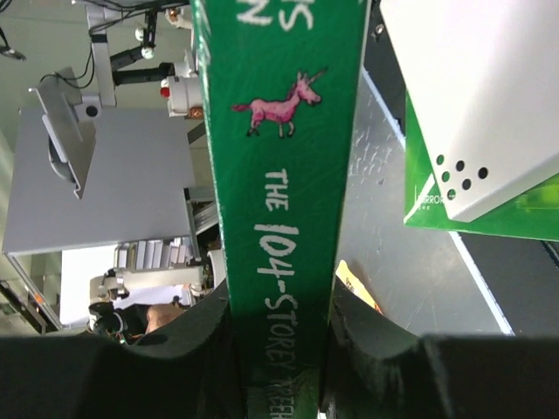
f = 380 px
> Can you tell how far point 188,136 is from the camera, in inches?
105.5
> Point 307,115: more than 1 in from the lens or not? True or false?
true
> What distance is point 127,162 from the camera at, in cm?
238.1
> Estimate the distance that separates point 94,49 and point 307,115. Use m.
0.823
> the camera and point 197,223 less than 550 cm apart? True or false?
true
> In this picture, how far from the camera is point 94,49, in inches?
29.1
